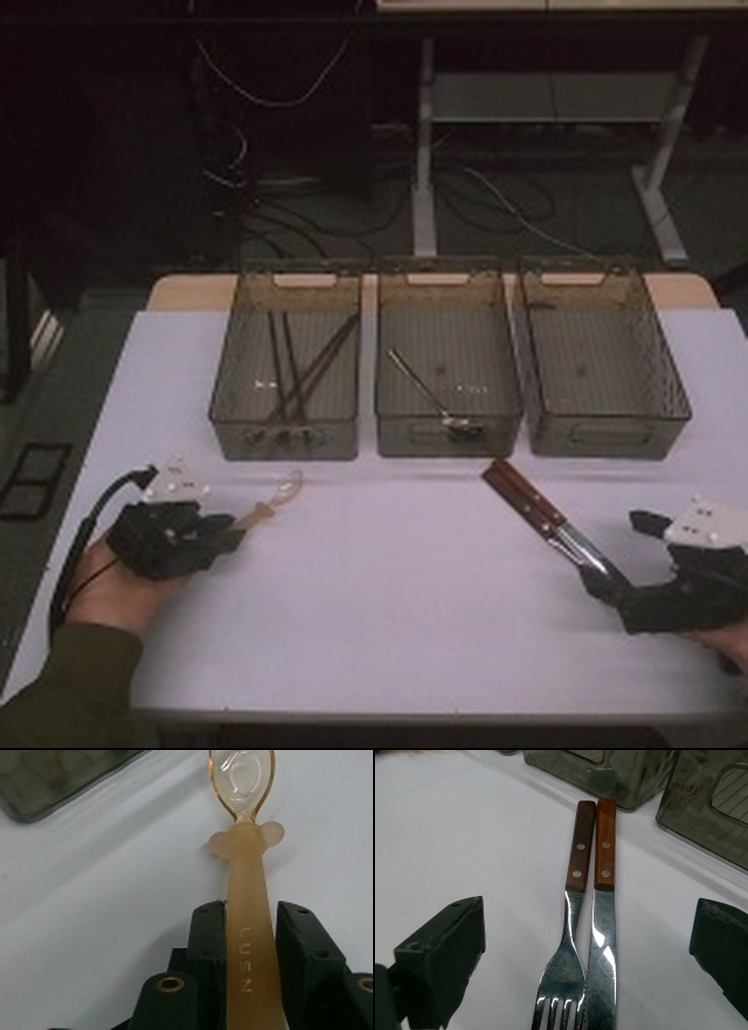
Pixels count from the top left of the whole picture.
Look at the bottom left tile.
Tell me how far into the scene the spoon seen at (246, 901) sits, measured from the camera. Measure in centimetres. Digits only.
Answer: 9.2
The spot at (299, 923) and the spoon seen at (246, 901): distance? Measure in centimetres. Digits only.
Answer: 1.6
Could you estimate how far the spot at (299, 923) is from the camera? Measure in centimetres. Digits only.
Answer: 8.3
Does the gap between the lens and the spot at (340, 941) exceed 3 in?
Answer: yes
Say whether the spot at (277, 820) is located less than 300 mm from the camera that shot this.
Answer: yes
